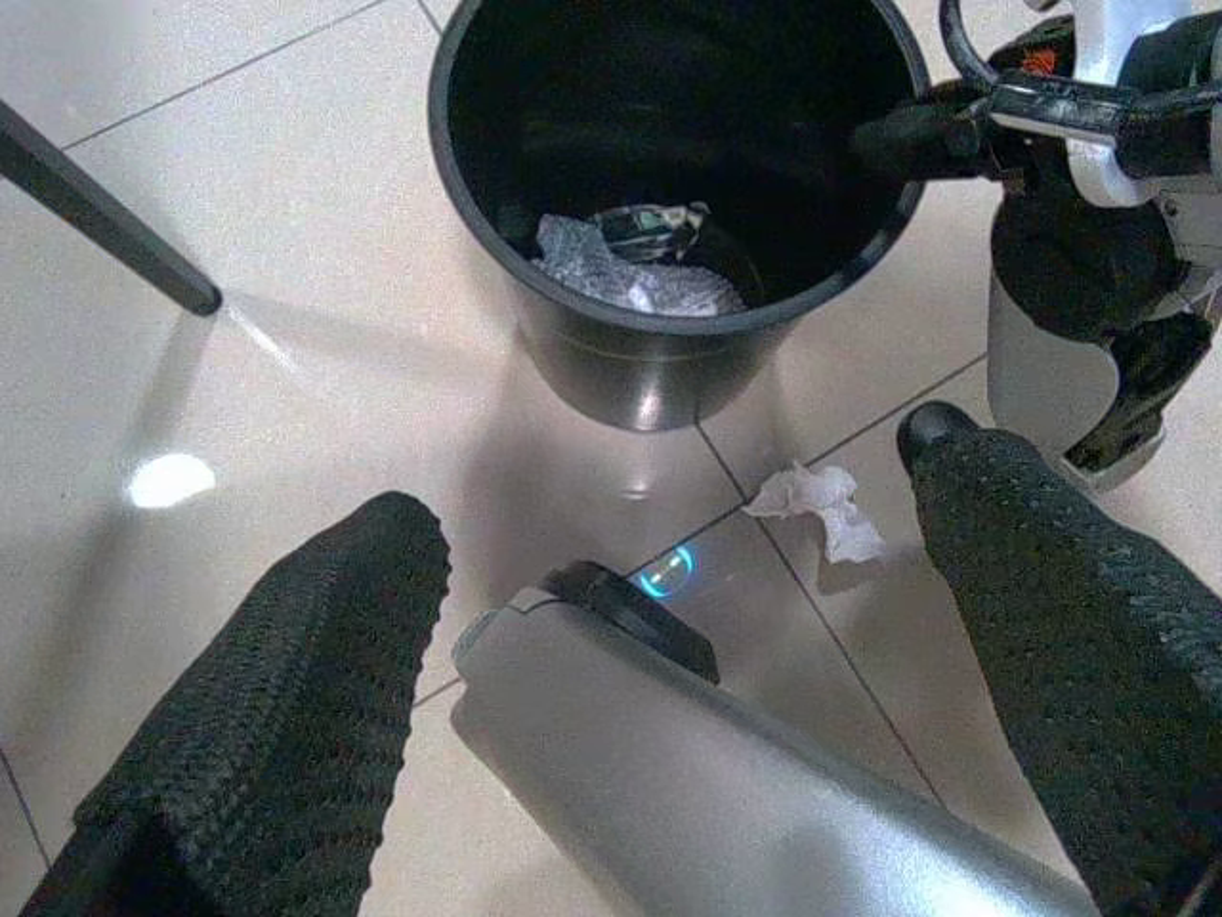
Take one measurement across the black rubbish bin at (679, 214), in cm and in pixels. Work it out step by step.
True span ≈ 20.2 cm
Edge pixels: (461, 214), (909, 214)
Span in pixels = 909 − 461 = 448 px
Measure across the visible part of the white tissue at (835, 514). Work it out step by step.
True span ≈ 9.6 cm
Edge pixels: (772, 477), (884, 543)
Span in pixels = √((884 − 772)² + (543 − 477)²) = 130 px
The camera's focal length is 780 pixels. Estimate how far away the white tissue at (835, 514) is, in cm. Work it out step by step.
Distance = focal length × true span ÷ span in pixels = 780 × 9.6 ÷ 130 = 57.6 cm
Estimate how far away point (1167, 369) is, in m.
0.344
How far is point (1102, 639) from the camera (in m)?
0.069
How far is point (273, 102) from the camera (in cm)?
64.9
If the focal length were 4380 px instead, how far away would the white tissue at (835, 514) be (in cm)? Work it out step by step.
Distance = focal length × true span ÷ span in pixels = 4380 × 9.6 ÷ 130 = 323.4 cm
